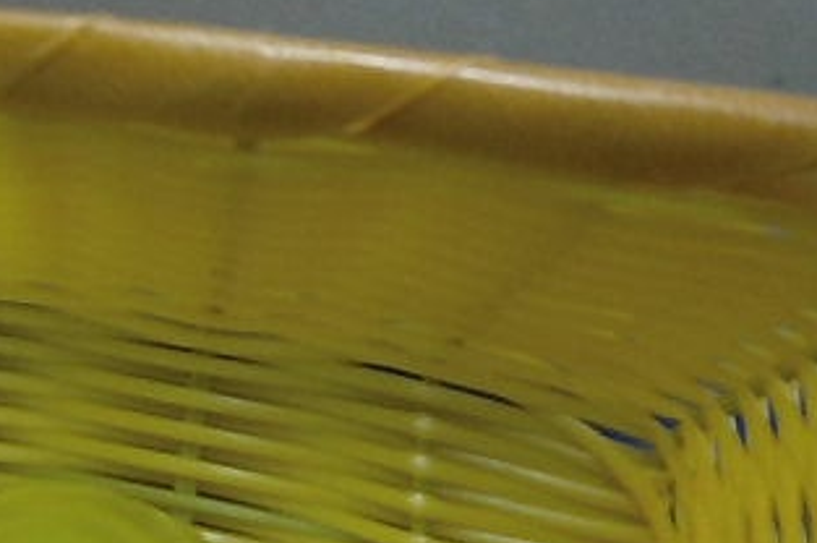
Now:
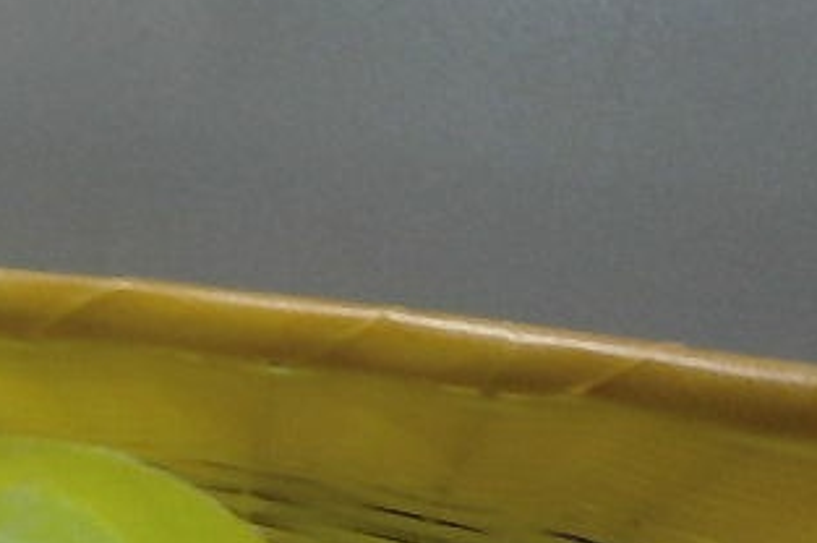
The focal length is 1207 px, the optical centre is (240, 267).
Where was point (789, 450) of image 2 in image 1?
[644, 208]
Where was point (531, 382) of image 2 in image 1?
[295, 118]
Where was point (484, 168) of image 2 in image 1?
out of view
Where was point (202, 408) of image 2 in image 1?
out of view
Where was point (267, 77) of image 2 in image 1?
out of view
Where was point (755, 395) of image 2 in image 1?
[599, 125]
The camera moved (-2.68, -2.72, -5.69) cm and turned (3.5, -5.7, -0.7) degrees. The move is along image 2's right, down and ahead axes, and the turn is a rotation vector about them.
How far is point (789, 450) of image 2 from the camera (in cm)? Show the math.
Match in image 1: (644, 208)
Lens distortion: small
Without the rotation = (644, 208) rotated by (-3.5, 5.7, 0.7) degrees = (782, 287)
Parallax in y = 287 - 450 = -163 px
Pixels from centre = 287 - 267 = 20 px
Depth = (focal length * move down - pixels from centre * move ahead) / parallax = (1207 * (-2.72) - 20 * (-5.69)) / (-163) = (-3283.04 - (-113.8)) / (-163) = -3169.24 / (-163) = 19.4 cm
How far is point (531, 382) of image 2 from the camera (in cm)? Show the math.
Match in image 1: (295, 118)
Lens distortion: small
Without the rotation = (295, 118) rotated by (-3.5, 5.7, 0.7) degrees = (417, 193)
Parallax in y = 193 - 382 = -189 px
Pixels from centre = 193 - 267 = -74 px
Depth = (focal length * move down - pixels from centre * move ahead) / parallax = (1207 * (-2.72) - (-74) * (-5.69)) / (-189) = (-3283.04 - 421.06) / (-189) = -3704.1 / (-189) = 19.6 cm
